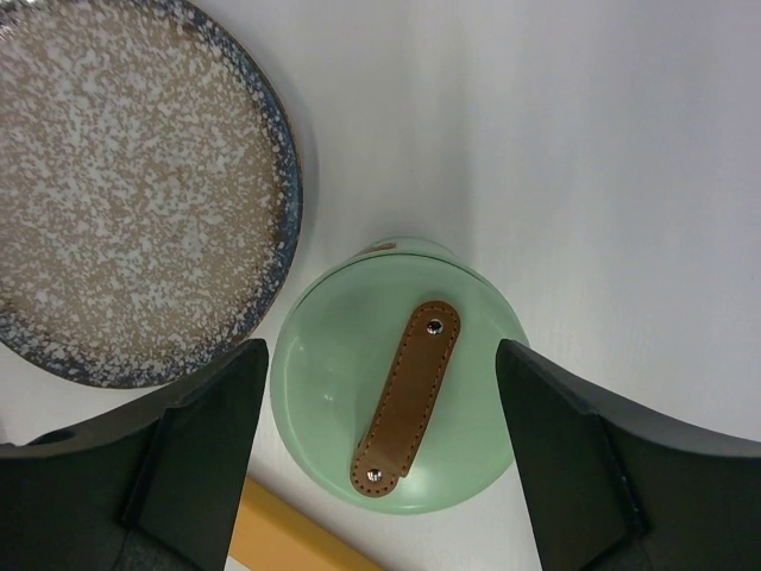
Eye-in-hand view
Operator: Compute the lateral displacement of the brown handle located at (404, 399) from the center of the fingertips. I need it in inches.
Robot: Right by 0.3 inches.
